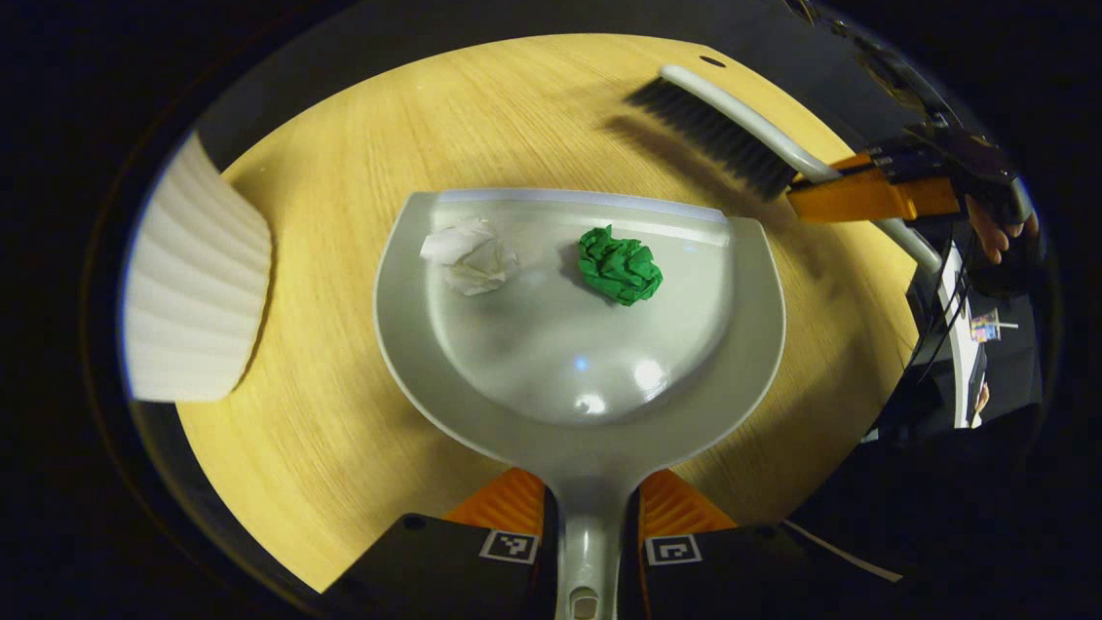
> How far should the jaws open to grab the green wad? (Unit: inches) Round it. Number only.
2
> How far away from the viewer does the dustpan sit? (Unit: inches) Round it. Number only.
6
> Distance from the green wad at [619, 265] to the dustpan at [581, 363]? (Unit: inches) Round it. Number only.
2
